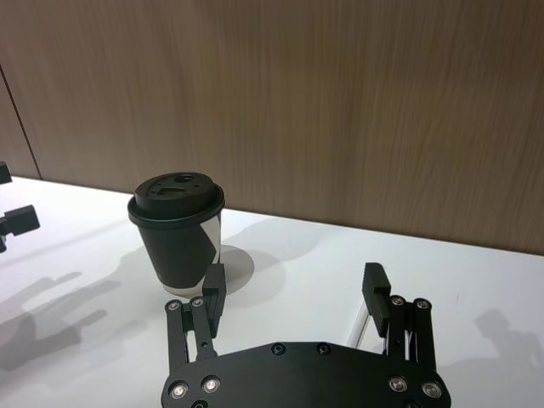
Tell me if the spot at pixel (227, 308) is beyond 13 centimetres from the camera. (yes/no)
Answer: Yes.
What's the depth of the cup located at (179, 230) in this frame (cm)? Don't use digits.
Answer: Twenty-nine centimetres.
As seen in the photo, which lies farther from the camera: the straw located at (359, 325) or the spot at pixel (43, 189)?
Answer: The spot at pixel (43, 189).
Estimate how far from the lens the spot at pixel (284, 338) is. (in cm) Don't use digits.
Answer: Twenty-nine centimetres.
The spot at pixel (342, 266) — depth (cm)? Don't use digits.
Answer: Thirty-seven centimetres.
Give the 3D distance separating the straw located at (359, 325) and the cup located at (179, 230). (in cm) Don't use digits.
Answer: Eighteen centimetres.
